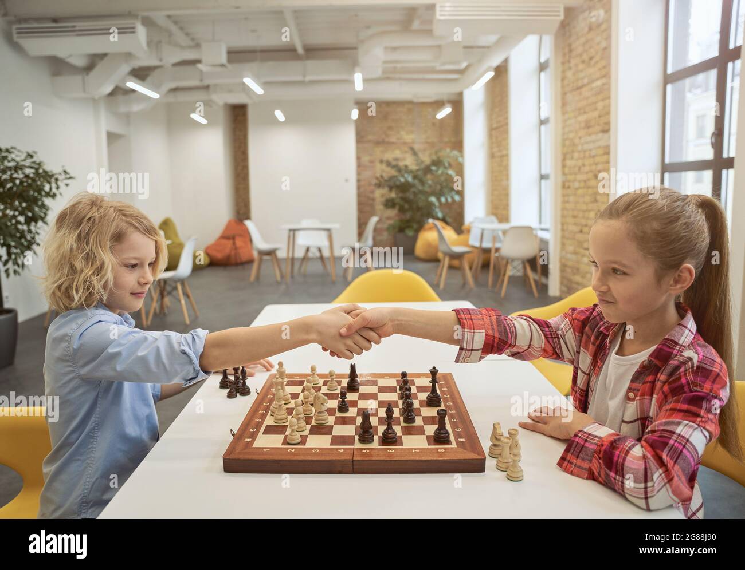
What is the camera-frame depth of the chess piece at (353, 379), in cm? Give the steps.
Edge pixels: (353, 363), (353, 391)
Physical size across the line of sight ≈ 7.9 cm
Size in pixels = 391 − 363 = 28 px
Focal length ≈ 570 px
Distance = focal length × physical size / size in pixels = 570 × 7.9 / 28 = 160.8 cm
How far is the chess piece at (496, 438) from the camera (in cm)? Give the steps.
Edge pixels: (498, 422), (493, 458)
Physical size across the line of sight ≈ 7.6 cm
Size in pixels = √((498 − 493)² + (458 − 422)²) = 36 px
Distance = focal length × physical size / size in pixels = 570 × 7.6 / 36 = 120.3 cm
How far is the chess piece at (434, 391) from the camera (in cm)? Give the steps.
Edge pixels: (434, 366), (434, 407)
Physical size across the line of sight ≈ 9.9 cm
Size in pixels = 407 − 366 = 41 px
Distance = focal length × physical size / size in pixels = 570 × 9.9 / 41 = 137.6 cm
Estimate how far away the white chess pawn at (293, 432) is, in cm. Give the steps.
Edge pixels: (293, 417), (293, 445)
Physical size across the line of sight ≈ 5.8 cm
Size in pixels = 445 − 417 = 28 px
Distance = focal length × physical size / size in pixels = 570 × 5.8 / 28 = 118.1 cm
